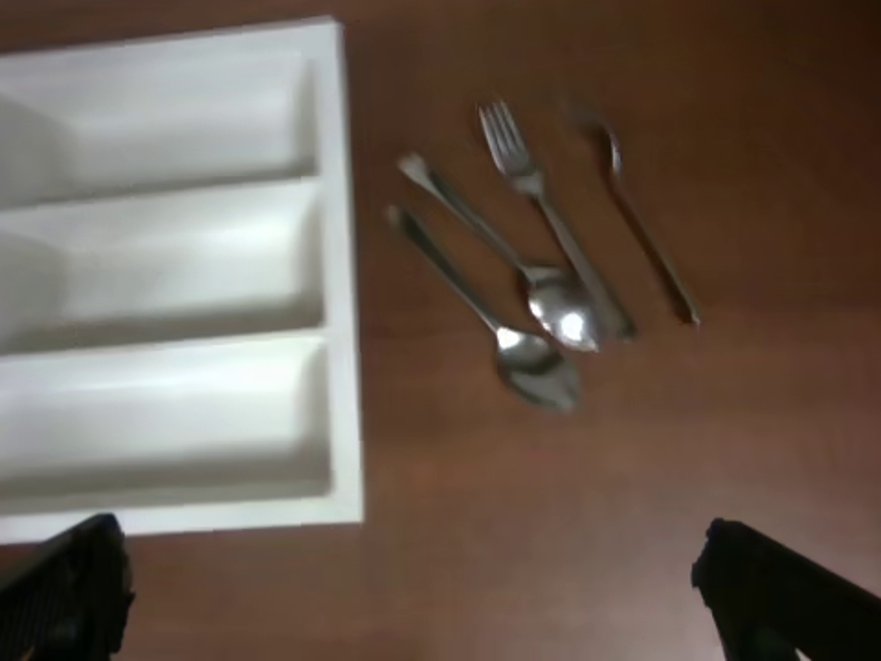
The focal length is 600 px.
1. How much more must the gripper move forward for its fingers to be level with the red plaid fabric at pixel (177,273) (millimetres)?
not in the image
2. Tool tip moves 190 millimetres along its heading. Still short of the spoons at pixel (533,360) afterwards? Return a boolean.
true
